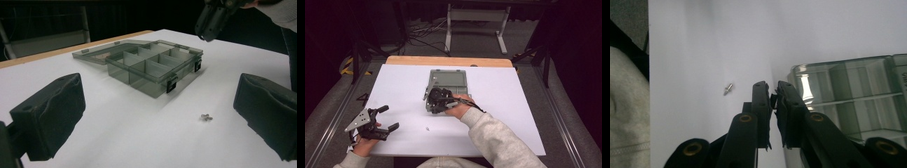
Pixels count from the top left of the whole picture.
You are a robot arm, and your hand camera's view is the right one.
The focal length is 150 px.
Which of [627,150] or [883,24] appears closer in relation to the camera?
[627,150]

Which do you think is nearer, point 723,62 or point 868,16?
point 723,62

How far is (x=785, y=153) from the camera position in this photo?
20.3cm

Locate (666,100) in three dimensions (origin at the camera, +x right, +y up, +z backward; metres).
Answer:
(-0.124, -0.022, -0.205)

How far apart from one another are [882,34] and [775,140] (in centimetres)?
23.7

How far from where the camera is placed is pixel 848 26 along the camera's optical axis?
9.46 inches

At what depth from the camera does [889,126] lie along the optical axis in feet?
0.706

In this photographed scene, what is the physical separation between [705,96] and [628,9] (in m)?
1.055

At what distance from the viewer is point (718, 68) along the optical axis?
216 mm

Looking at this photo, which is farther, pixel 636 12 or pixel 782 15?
pixel 636 12

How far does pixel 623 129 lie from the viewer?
221 millimetres

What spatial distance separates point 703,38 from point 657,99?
10.6 centimetres

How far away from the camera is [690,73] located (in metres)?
0.213

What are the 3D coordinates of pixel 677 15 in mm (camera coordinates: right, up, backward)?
(-120, 102, -225)

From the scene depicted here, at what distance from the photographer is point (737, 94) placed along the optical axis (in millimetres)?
212

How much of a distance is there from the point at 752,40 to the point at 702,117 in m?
0.129

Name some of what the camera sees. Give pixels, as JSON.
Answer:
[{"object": "grey see-through organizer box", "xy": [847, 87]}]

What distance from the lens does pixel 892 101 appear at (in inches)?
8.60
